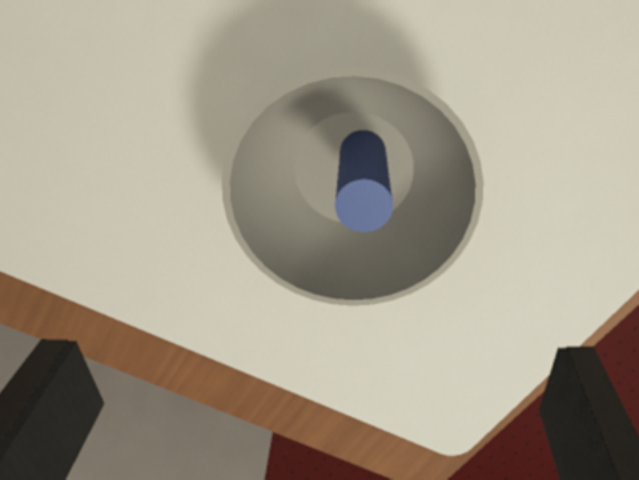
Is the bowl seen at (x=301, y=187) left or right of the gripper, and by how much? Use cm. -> 2.2 cm to the left
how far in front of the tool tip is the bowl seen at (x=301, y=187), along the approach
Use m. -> 0.131 m
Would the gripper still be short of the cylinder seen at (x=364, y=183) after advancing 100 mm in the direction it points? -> no
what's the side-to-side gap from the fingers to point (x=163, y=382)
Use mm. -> 107 mm to the left
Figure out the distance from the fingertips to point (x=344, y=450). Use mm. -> 243 mm
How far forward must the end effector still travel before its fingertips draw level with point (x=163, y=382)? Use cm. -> 12.2 cm
